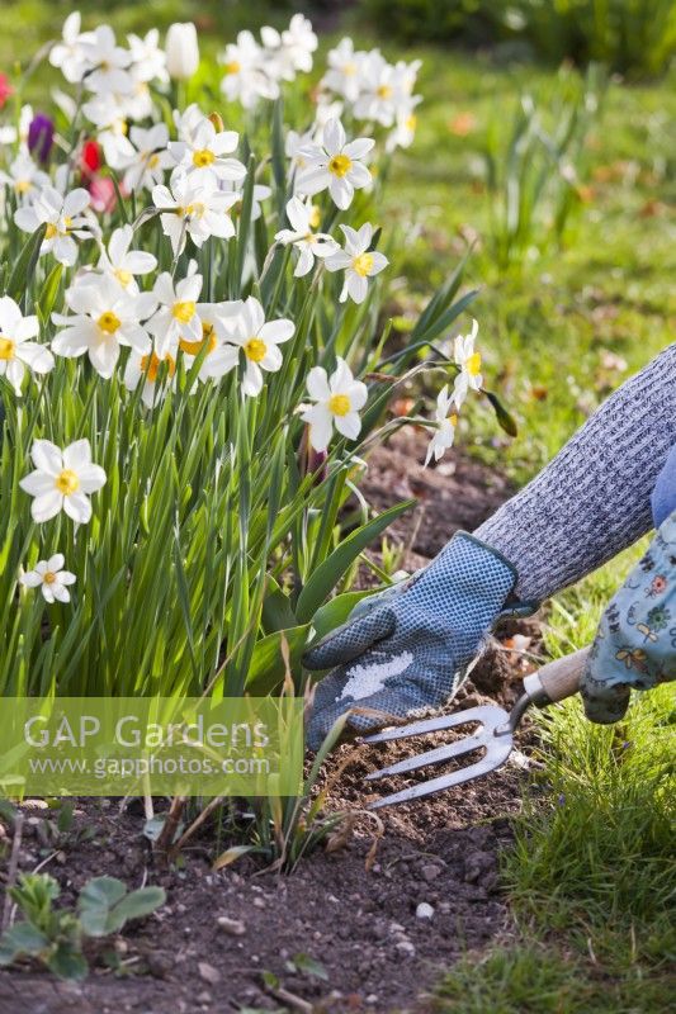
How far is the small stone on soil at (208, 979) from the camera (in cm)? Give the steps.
Edge pixels: (201, 961), (210, 1000)
True size ≈ 2.6 cm
Size in the image = √((210 − 201)² + (1000 − 961)²) = 40 px
Focal length ≈ 4240 px
Depth = focal length × true size / size in the image = 4240 × 2.6 / 40 = 275.6 cm
